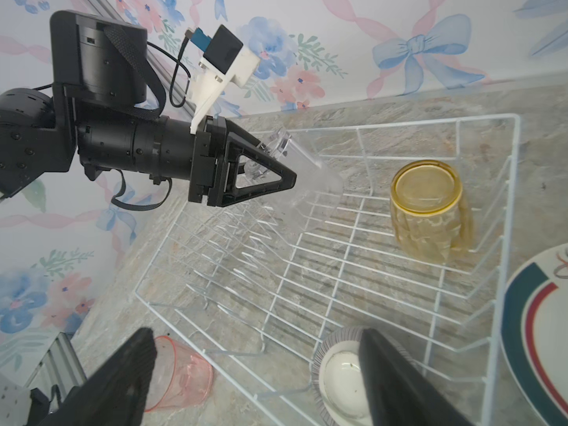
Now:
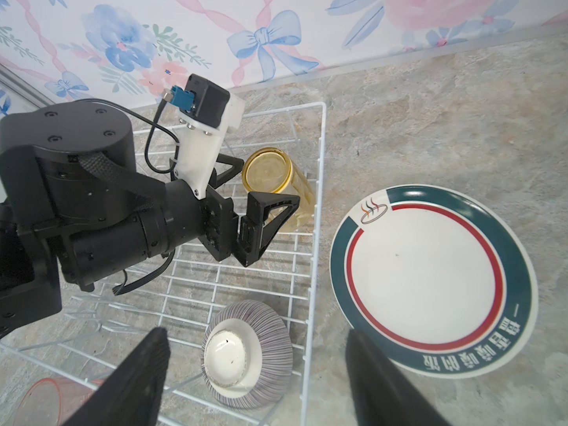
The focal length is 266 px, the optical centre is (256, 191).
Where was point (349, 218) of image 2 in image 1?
[533, 265]
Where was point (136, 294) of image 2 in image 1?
[243, 284]
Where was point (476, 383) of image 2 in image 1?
out of view
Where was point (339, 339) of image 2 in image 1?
[499, 419]
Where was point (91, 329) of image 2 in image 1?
[199, 305]
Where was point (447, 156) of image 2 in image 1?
out of view
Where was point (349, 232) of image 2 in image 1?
[532, 283]
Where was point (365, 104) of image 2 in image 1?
[558, 126]
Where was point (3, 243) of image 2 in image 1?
moved
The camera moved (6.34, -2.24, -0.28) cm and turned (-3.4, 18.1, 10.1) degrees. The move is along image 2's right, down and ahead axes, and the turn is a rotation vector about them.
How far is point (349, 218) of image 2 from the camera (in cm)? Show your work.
Same point in image 1: (533, 265)
Lens distortion: small
Without the rotation = (533, 265) rotated by (3.4, -18.1, -10.1) degrees = (402, 202)
Parallax in x = 402 − 349 = 53 px
Pixels from centre = 402 − 256 = 146 px
Depth = (focal length × move right − pixels from centre × move ahead) ÷ parallax = (266 × 6.34 − 146 × (-0.28)) ÷ 53 = (1686.44 − (-40.88)) ÷ 53 = 1727.32 ÷ 53 = 32.6 cm
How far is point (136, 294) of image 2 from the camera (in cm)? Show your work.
Same point in image 1: (243, 284)
Lens distortion: small, but non-square pixels can throw off triangulation
Depth by eye ≈ 45.5 cm
